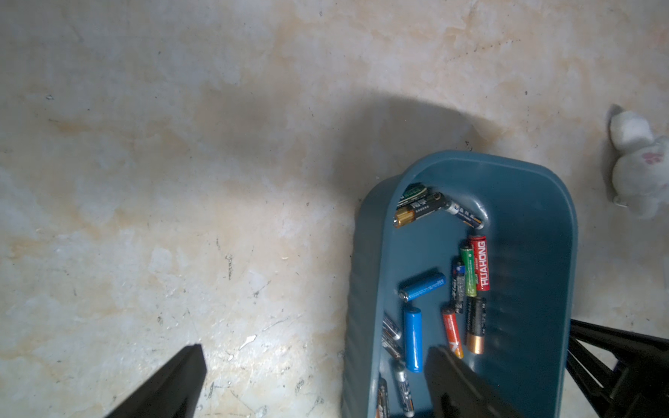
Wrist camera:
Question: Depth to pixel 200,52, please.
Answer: 170mm.

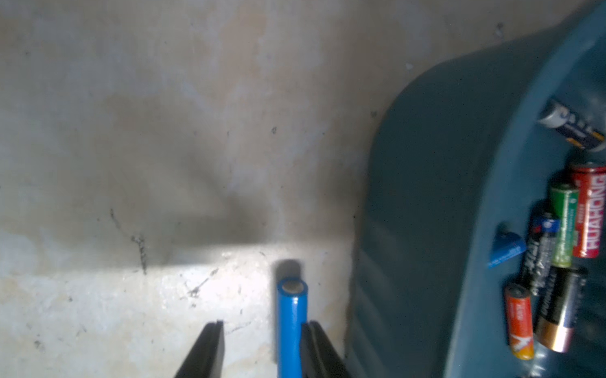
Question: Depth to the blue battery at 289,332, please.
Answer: 121mm.

